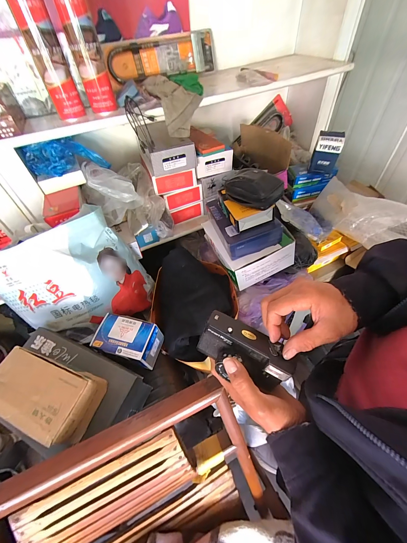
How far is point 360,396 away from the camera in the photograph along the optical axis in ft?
0.836

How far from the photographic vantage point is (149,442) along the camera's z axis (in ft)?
1.160

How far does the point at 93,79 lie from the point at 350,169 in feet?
2.942

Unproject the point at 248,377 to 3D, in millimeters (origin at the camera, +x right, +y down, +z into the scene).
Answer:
(54, 125, 272)

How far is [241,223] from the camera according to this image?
580mm

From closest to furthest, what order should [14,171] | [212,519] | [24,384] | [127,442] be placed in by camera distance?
1. [127,442]
2. [24,384]
3. [212,519]
4. [14,171]

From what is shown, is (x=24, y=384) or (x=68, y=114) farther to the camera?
(x=68, y=114)

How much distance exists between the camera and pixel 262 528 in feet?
1.486

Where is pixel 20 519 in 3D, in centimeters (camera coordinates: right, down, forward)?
(-24.6, 33.3, 30.8)

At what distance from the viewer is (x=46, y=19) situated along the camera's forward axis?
1.351 feet

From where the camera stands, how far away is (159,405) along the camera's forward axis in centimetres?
38.5

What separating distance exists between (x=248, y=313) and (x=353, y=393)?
0.433 meters

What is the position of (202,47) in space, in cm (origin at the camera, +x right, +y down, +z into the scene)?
(-0.3, -60.0, 61.6)

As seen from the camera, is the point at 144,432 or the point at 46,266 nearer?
the point at 144,432

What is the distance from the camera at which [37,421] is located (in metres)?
0.372

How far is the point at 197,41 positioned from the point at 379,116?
0.623 m

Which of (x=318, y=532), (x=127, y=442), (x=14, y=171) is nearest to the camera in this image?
(x=318, y=532)

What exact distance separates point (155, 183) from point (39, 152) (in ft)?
0.983

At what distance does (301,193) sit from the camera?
2.781ft

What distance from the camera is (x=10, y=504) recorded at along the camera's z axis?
31.1 cm

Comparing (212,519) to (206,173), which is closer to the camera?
(212,519)

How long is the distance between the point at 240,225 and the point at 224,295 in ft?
0.628

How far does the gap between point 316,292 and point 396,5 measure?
792mm
